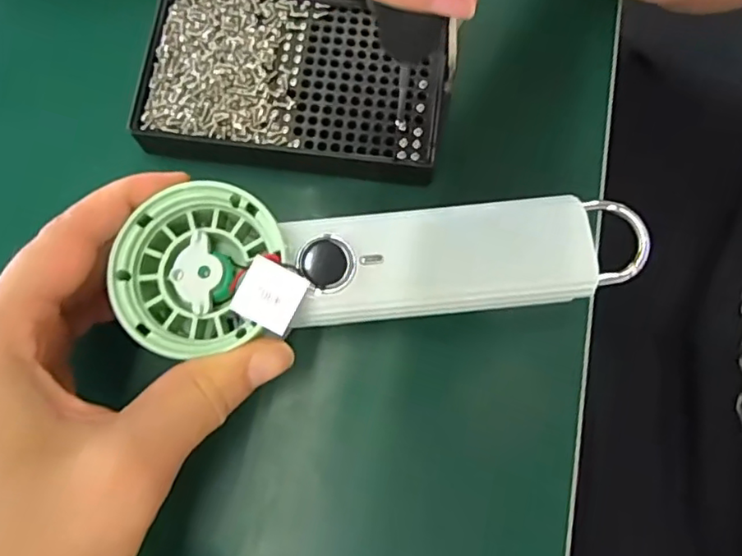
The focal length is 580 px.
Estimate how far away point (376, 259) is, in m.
0.199
